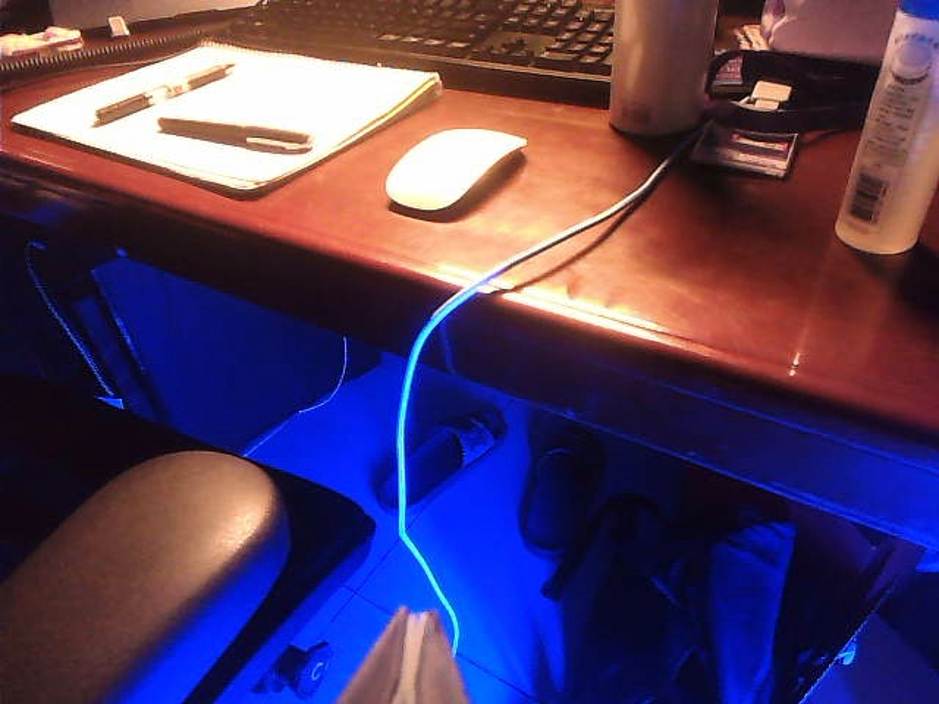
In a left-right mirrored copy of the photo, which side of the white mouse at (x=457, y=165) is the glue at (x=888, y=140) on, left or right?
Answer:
left
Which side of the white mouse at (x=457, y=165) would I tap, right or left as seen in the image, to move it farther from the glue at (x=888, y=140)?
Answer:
right
